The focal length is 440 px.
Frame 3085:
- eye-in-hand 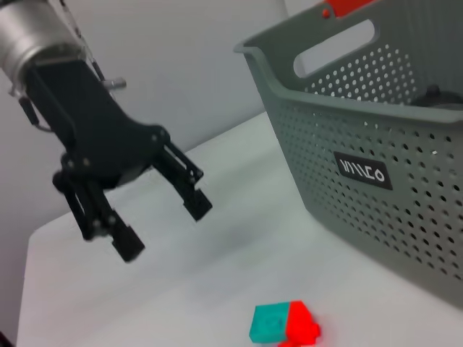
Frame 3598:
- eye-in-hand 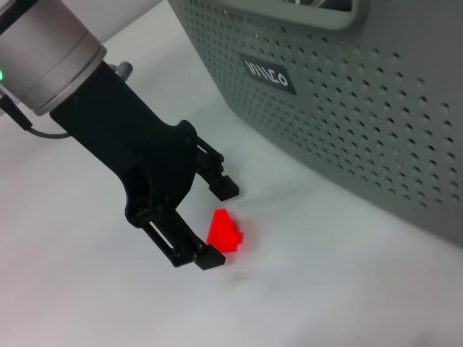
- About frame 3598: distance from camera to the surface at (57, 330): 35 cm.
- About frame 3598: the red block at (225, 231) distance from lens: 32 cm.
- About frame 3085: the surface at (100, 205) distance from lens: 32 cm.
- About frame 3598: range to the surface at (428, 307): 24 cm.
